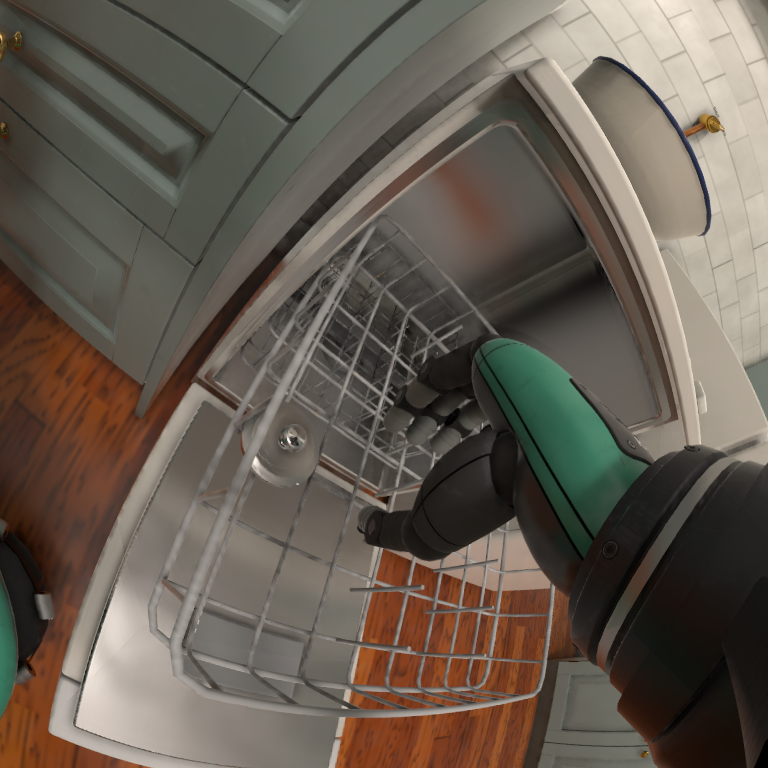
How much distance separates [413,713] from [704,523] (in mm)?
232

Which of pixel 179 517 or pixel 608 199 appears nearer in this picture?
pixel 608 199

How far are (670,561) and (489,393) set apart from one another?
7.8 cm

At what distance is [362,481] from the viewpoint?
706mm

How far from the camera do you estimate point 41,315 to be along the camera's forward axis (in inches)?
16.96

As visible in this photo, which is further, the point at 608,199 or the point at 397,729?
the point at 397,729

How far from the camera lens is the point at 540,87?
137mm

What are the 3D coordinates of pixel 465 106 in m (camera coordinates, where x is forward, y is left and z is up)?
(0.195, -0.058, 0.199)

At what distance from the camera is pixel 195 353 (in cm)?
66.1

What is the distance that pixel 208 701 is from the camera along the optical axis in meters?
0.293

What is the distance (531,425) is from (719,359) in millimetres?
617

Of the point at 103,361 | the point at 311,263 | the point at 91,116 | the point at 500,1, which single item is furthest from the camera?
the point at 103,361

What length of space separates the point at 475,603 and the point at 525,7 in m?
1.343

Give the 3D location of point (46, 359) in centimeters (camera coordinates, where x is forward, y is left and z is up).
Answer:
(42.6, 60.0, 4.4)

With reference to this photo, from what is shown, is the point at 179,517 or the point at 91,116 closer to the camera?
the point at 91,116

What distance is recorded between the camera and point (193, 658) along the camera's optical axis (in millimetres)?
141

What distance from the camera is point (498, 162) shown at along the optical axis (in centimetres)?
58.3

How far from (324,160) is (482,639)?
4.326 feet

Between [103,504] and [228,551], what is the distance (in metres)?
0.252

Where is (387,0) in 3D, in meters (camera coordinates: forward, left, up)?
(0.094, -0.002, 0.176)

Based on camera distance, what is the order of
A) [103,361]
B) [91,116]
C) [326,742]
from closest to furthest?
[91,116] → [326,742] → [103,361]

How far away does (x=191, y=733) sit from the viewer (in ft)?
0.814

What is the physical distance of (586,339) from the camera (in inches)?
21.68
